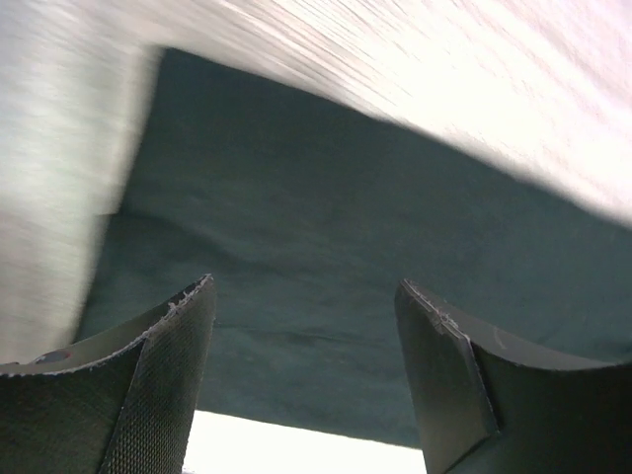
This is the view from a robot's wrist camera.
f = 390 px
Input: Estimate how far the spot at pixel 455,391 lies from the spot at pixel 392,24 in the physical scene.
Output: They're about 7.0 inches apart.
Input: Please determine whether the spot at pixel 455,391 is closer to the camera than the spot at pixel 193,450. Reply YES or NO.
Output: YES.
Input: What's the depth to the spot at pixel 139,136?
Output: About 7.7 inches.
Input: From the camera, how far is the spot at pixel 1,249?
Output: Approximately 8.2 inches.
Input: camera to the spot at pixel 392,24 longer than camera to the spot at pixel 563,313? Reply YES or NO.
Output: NO.
Input: Give me the range from the camera to the spot at pixel 40,341.
Output: Around 9.2 inches.
